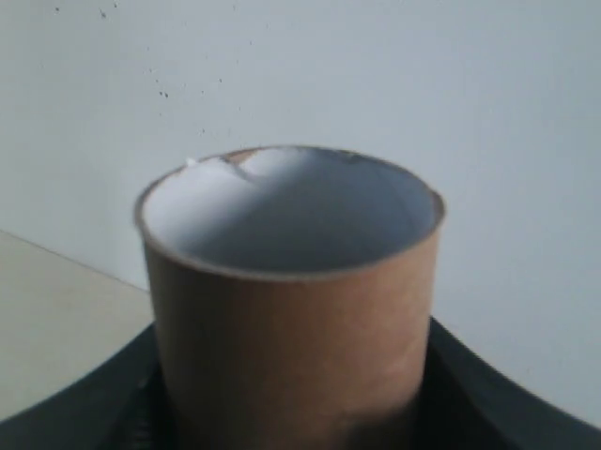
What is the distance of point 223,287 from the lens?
66 mm

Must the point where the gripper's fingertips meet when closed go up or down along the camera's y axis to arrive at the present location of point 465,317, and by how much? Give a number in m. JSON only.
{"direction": "down", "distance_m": 0.089}

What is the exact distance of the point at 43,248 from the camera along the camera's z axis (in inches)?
34.22

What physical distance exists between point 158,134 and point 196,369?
0.61 m

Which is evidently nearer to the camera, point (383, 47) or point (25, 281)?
point (383, 47)

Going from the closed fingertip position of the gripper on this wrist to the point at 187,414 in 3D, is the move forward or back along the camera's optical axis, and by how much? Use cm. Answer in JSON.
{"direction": "back", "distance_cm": 3.9}

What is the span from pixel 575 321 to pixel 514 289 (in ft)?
0.20

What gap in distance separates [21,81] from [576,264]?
824mm

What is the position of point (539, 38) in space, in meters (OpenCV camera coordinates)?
(0.206, -0.144, 0.402)

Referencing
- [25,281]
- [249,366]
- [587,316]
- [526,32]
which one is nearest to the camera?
[249,366]

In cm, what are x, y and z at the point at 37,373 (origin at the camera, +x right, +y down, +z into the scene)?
(-32.3, 20.7, 57.7)

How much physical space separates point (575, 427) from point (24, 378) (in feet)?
2.14

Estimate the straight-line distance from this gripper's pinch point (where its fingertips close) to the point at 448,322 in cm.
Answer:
43.8

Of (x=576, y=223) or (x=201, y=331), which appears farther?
(x=576, y=223)

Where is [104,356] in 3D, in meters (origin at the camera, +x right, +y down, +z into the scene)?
(-0.256, 0.199, 0.614)

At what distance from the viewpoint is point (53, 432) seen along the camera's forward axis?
0.198 feet

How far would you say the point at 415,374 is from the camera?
8.8 cm

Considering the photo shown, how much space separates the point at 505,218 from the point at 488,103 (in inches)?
4.45

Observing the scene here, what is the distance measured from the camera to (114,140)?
27.37 inches

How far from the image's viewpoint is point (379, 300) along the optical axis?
72 millimetres

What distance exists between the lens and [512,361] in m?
0.49

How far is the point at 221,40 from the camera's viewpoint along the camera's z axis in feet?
1.83

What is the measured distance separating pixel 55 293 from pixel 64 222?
0.437 feet

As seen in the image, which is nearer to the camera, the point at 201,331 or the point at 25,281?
the point at 201,331

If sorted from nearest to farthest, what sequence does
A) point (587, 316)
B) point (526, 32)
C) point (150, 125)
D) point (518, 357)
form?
point (526, 32) → point (587, 316) → point (518, 357) → point (150, 125)

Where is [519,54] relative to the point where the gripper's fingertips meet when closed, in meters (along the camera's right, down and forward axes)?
(0.195, -0.166, 0.292)

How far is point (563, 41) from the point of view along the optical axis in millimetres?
394
